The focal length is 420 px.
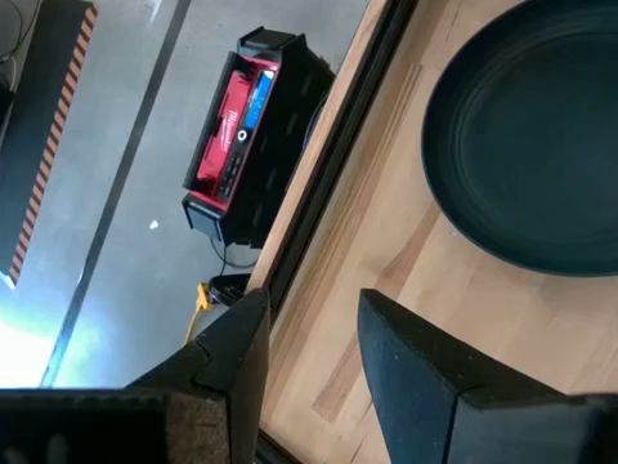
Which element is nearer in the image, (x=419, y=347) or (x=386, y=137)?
(x=419, y=347)

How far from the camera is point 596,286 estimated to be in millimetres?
304

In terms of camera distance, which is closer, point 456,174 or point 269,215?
point 456,174

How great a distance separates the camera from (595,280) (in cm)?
30.4

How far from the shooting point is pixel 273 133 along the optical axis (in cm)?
104.7

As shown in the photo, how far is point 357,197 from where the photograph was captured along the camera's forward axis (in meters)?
0.386

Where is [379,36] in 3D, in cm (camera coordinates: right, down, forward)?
(6.1, -17.1, 37.1)

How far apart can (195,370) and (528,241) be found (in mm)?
303

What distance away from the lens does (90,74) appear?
6.338 ft

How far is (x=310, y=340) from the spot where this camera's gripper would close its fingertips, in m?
0.297

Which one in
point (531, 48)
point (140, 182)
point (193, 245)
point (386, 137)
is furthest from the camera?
point (140, 182)

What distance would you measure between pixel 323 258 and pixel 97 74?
198.0cm

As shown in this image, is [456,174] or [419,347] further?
[456,174]

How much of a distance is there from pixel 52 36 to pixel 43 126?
478 mm

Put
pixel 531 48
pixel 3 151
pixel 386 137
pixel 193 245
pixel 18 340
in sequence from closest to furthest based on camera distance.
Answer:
pixel 531 48 < pixel 386 137 < pixel 193 245 < pixel 18 340 < pixel 3 151

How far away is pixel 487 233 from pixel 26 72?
2656 mm

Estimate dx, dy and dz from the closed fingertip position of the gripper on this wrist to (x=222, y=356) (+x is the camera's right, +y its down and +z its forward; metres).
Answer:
(-0.017, 0.001, -0.042)

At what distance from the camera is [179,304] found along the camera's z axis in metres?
1.592

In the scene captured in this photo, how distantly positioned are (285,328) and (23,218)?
2274 millimetres

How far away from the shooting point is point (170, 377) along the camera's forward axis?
0.201 feet

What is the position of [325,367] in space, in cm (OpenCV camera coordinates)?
(1.4, 12.6, 38.8)

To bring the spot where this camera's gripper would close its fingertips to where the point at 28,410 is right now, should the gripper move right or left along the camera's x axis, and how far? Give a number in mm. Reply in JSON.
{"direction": "left", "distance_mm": 26}

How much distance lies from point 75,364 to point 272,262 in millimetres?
1889

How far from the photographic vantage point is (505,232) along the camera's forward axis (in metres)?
0.316

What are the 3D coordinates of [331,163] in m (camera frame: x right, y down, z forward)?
(0.020, -0.063, 0.382)

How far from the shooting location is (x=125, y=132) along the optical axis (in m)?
1.795

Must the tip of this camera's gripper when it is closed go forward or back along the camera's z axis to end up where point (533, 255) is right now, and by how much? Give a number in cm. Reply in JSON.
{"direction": "forward", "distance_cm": 19.4}
